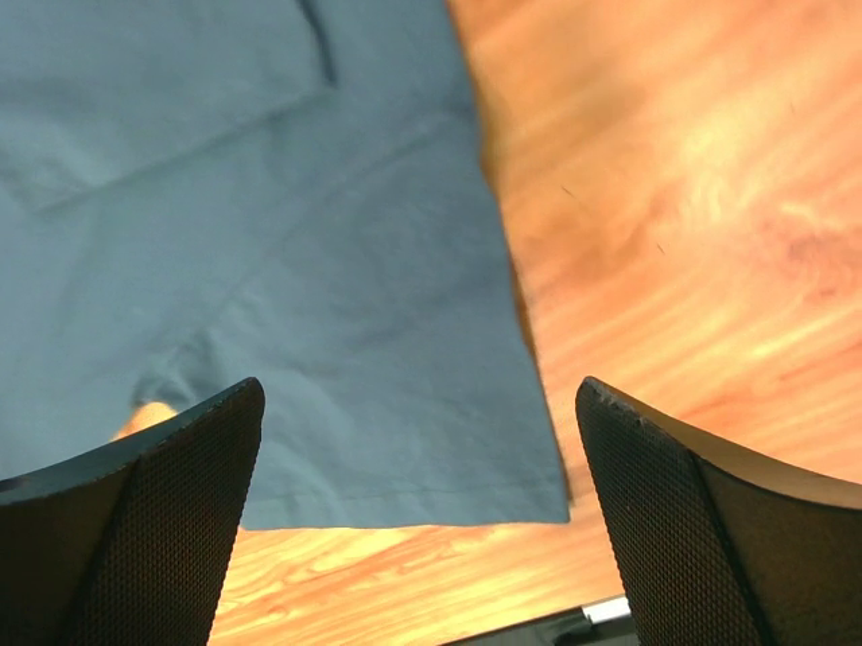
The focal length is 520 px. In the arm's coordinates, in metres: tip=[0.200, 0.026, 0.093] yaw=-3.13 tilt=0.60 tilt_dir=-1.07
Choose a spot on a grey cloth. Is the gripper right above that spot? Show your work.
Grey cloth: at (244, 191)
Where the gripper would land: (480, 308)
Gap right in the picture ≈ -0.110 m
Gap up in the picture ≈ 0.044 m
Picture right, in the arm's axes = (cos(yaw), sin(yaw)) = (cos(-3.13), sin(-3.13)) = (-1.000, -0.012)
Picture up, in the arm's axes = (-sin(yaw), cos(yaw)) = (0.012, -1.000)
Move = gap right × picture right + gap up × picture up = -0.110 × (-1.000, -0.012) + 0.044 × (0.012, -1.000) = (0.111, -0.043) m
Target = tip + move = (0.200, 0.026) + (0.111, -0.043) = (0.311, -0.017) m
Length of the move = √(0.111² + (-0.043)²) = 0.119 m
Lined up (within 0.02 m)? 0.119 ≥ 0.02, so no
